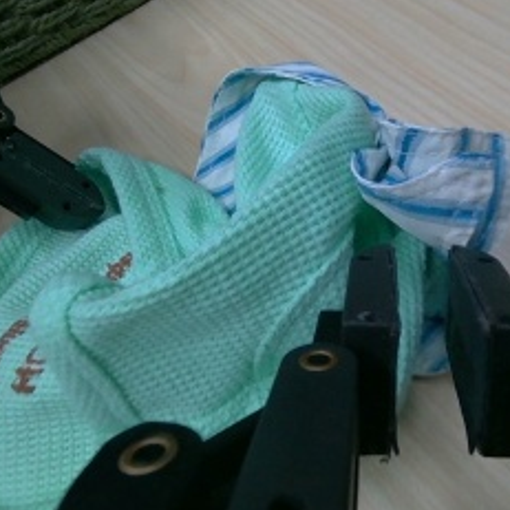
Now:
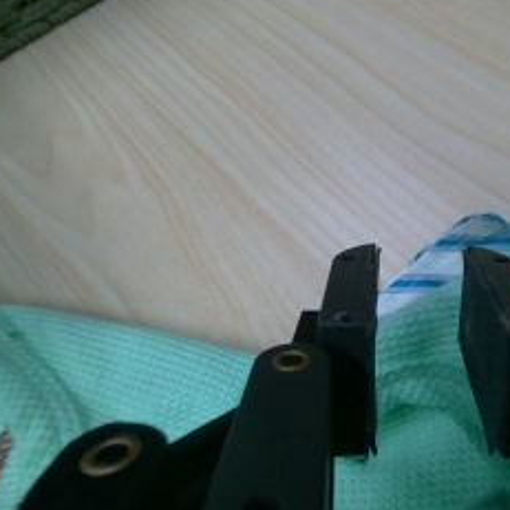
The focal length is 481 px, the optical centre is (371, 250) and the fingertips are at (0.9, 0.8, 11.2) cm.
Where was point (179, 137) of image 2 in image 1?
[290, 51]
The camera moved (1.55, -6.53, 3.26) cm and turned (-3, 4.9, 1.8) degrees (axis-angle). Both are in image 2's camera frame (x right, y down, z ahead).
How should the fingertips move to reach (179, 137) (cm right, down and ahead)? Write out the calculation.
Same point in image 1: (290, 51)
Lens distortion: small
Without the rotation = (290, 51) rotated by (3, -4.9, -1.8) degrees = (238, 20)
Shift in y = 20 − 137 = -117 px
Pixels from centre = 20 − 250 = -230 px
Depth = (focal length × move down − pixels from centre × move ahead) / shift = (481 × (-6.53) − (-230) × 3.26) / (-117) = (-3140.93 − (-749.8)) / (-117) = -2391.13 / (-117) = 20.4 cm
Right of the camera = (x − centre x) × depth / focal length = (179 − 371) × 20.4 / 481 = -8.1 cm
Down from the camera = (y − centre y) × depth / focal length = (137 − 250) × 20.4 / 481 = -4.8 cm
Offset = (right, down, depth) − fingertips = (-8.1, -4.8, 20.4) − (0.9, 0.8, 11.2) = (-9.0, -5.6, 9.2) cm
Would the fingertips close on that exact spot? no
